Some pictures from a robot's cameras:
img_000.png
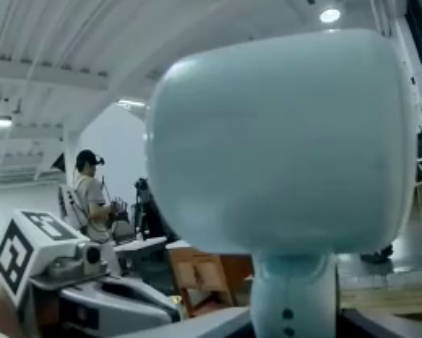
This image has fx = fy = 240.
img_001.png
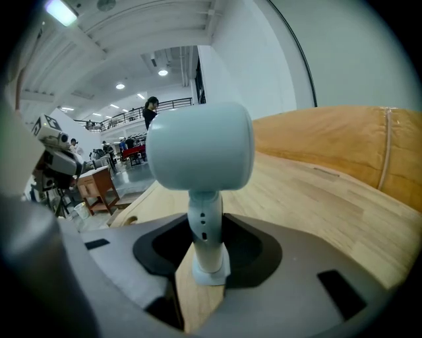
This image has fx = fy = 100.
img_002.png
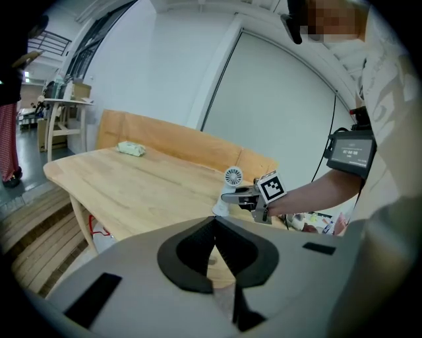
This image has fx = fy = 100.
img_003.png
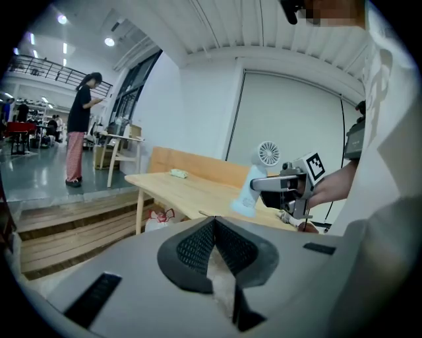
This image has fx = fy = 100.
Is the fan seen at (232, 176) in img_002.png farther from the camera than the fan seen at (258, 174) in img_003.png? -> Yes.
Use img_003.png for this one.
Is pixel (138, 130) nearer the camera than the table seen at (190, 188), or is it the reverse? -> The table seen at (190, 188).
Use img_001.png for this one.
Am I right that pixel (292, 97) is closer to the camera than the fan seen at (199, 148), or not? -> No.
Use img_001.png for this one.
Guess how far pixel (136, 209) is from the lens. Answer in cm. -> 24 centimeters.
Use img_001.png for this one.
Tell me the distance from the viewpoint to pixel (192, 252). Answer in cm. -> 13 centimeters.
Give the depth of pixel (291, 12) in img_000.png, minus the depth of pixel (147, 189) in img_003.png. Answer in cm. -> 467 centimeters.
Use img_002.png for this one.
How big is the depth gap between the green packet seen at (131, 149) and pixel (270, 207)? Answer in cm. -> 25 centimeters.
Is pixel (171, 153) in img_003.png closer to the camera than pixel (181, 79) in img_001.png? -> Yes.
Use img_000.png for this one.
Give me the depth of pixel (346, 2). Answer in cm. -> 460 centimeters.
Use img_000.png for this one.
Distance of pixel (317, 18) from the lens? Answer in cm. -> 533 centimeters.
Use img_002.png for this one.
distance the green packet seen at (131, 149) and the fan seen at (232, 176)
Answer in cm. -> 62 centimeters.
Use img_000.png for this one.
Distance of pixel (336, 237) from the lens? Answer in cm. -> 5 centimeters.
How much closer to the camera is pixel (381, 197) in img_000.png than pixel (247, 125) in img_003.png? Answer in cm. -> 126 centimeters.
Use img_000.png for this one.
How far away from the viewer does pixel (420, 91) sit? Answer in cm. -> 382 centimeters.
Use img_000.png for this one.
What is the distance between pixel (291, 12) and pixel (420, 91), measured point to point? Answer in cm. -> 355 centimeters.
